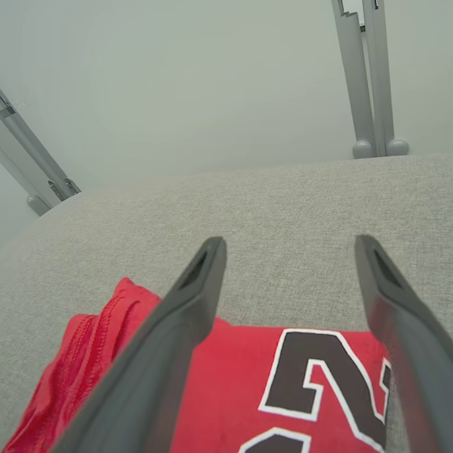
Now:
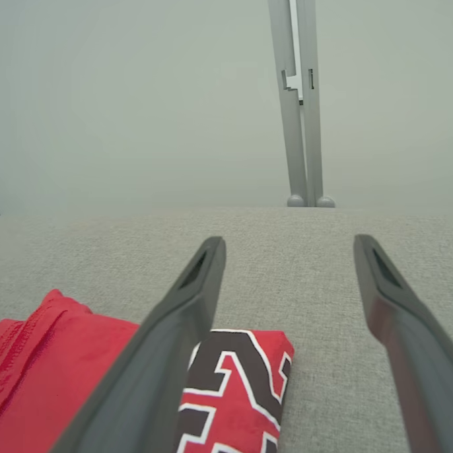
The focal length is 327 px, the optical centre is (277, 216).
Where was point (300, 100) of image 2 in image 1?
[361, 26]
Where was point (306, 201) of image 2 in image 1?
[374, 146]
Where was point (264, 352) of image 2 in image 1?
[359, 360]
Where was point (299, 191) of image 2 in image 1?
[365, 135]
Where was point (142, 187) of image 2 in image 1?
[200, 149]
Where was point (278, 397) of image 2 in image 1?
[382, 417]
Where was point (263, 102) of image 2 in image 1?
[318, 36]
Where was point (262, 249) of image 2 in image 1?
[336, 217]
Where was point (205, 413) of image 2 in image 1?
[298, 443]
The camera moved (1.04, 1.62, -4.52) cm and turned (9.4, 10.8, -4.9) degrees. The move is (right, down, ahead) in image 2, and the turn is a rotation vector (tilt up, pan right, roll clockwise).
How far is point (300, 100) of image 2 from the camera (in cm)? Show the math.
In image 1: (361, 26)
Lens distortion: small
With the camera's turn undone = (361, 26) rotated by (-9.4, -10.8, 4.9) degrees = (306, 101)
Parallax in x = 306 - 300 = 6 px, too small to triangulate
Depth by eye ≈ 63.9 cm
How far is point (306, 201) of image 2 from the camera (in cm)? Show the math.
In image 1: (374, 146)
Lens distortion: small
With the camera's turn undone = (374, 146) rotated by (-9.4, -10.8, 4.9) degrees = (312, 208)
Parallax in y = 208 - 201 = 7 px, too small to triangulate
Depth by eye ≈ 74.9 cm
